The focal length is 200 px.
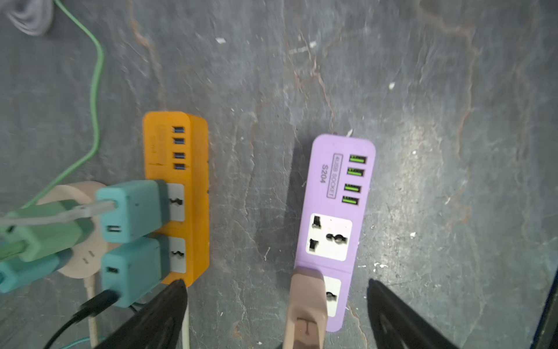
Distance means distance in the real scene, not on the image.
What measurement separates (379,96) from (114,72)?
10.84 inches

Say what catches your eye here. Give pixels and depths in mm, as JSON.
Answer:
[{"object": "purple power strip", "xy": [335, 187], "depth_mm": 157}, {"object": "round beige socket", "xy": [75, 193], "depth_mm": 207}, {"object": "brownish-pink plug", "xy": [308, 302], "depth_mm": 129}, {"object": "orange power strip", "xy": [196, 156], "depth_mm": 185}]

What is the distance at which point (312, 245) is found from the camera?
0.172m

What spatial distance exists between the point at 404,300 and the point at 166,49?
1.095ft

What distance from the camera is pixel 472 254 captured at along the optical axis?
0.567 ft

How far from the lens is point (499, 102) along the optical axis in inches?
6.18

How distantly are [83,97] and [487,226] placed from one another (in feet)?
1.407

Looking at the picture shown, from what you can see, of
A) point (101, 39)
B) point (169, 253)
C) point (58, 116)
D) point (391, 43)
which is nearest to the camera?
point (391, 43)

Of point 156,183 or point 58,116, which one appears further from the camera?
point 58,116

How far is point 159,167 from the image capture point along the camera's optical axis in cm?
18.3

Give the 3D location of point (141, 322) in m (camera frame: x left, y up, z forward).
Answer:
(0.046, -0.046, 0.066)

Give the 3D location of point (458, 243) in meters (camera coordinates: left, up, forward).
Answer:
(-0.162, -0.055, 0.174)

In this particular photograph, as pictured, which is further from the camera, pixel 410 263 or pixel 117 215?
pixel 410 263

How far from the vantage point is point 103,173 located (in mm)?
233

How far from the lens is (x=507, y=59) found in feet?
0.502

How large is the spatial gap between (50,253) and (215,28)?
250 millimetres

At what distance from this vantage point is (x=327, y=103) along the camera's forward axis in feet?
0.589

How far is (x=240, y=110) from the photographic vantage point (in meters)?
0.195
